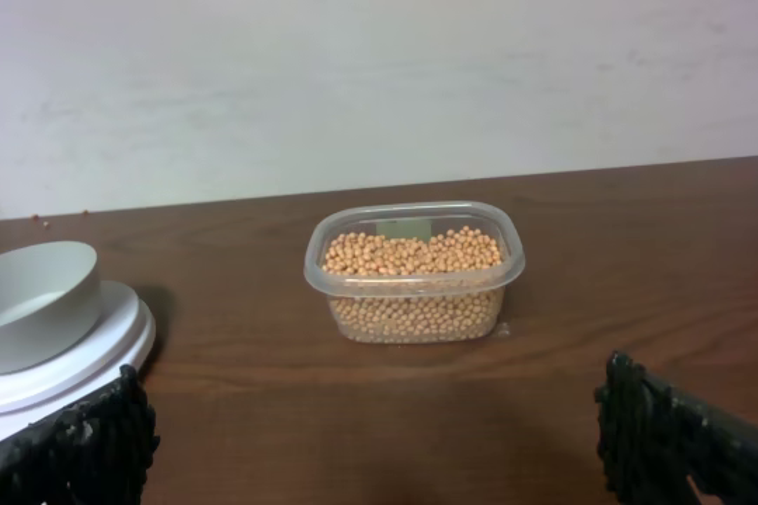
### Left/right offset of the bowl near (10, 327) with respect to the end effector? Reply in plain English.
Estimate: 226 millimeters left.

### How far does the camera sit from the bowl near (10, 327)? Reply in plain English.
Approximately 285 millimeters.

